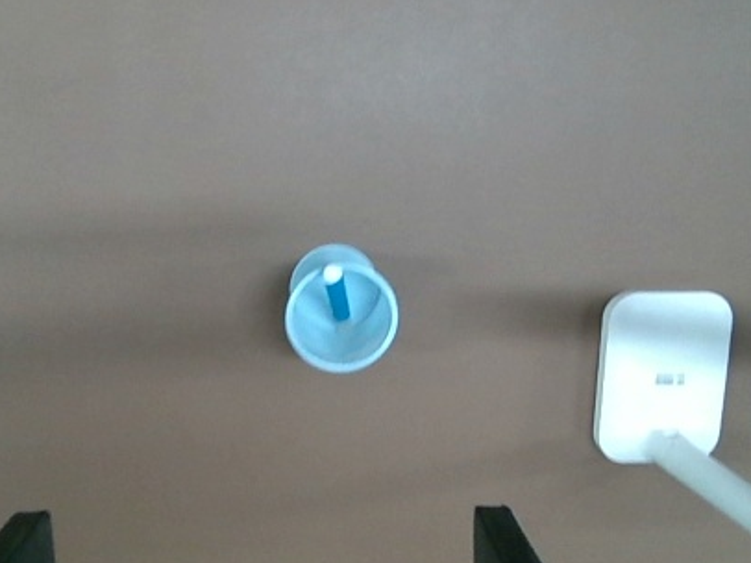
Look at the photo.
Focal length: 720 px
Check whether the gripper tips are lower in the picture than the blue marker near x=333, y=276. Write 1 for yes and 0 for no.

1

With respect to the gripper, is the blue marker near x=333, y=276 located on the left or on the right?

right

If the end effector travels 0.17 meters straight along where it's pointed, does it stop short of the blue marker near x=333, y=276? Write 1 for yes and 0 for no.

1

